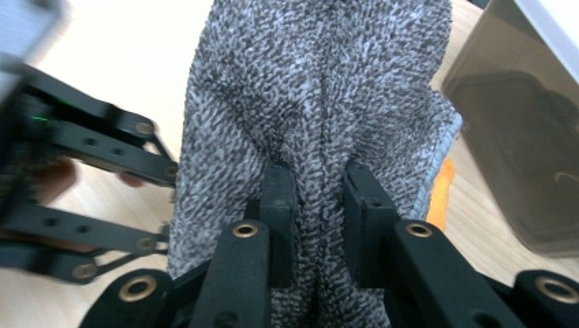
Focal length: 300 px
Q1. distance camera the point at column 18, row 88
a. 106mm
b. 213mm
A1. a

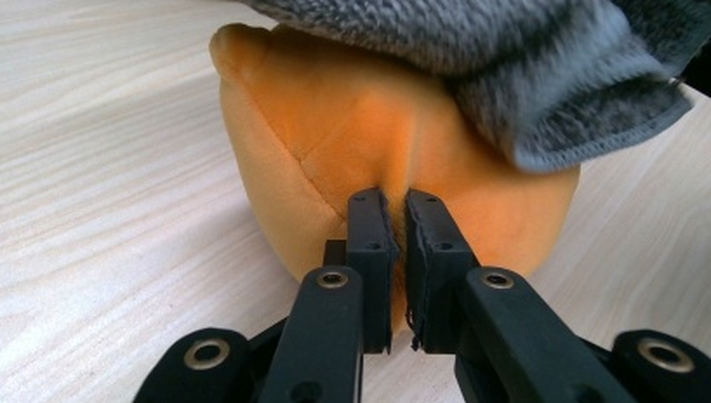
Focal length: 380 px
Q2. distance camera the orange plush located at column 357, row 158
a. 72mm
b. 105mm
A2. b

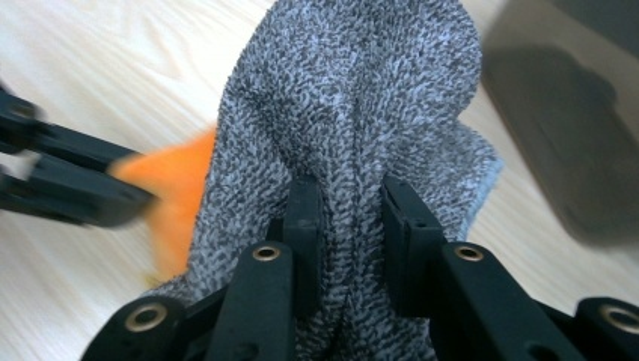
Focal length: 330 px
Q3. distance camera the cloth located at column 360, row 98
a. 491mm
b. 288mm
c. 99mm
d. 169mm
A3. c

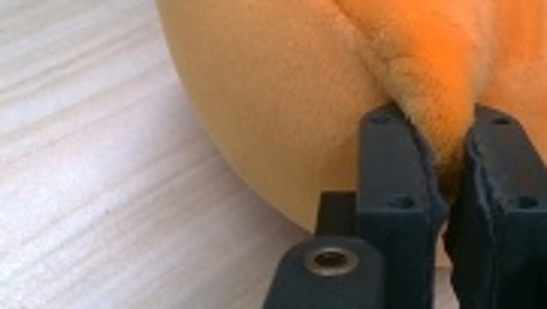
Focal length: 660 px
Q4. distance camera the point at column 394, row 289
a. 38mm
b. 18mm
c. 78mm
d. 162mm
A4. c

